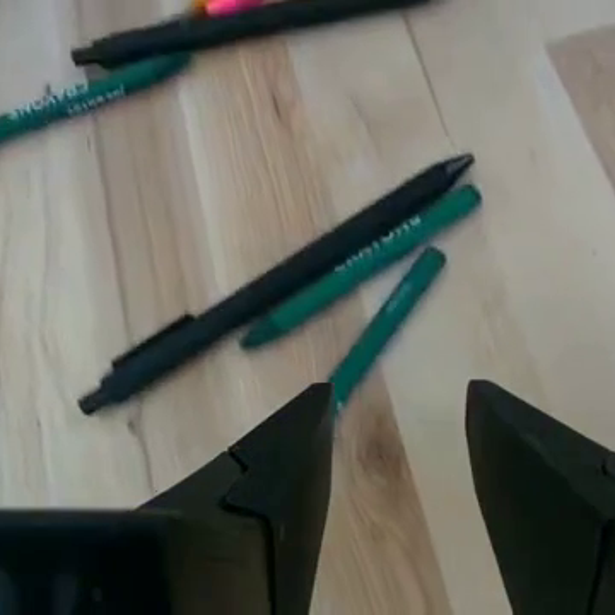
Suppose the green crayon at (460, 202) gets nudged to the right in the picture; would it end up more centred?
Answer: no
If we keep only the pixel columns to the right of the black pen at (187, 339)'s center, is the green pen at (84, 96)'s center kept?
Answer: no
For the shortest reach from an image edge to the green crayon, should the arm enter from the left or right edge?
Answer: right
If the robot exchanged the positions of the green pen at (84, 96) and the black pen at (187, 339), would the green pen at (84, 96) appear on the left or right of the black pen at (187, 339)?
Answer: right
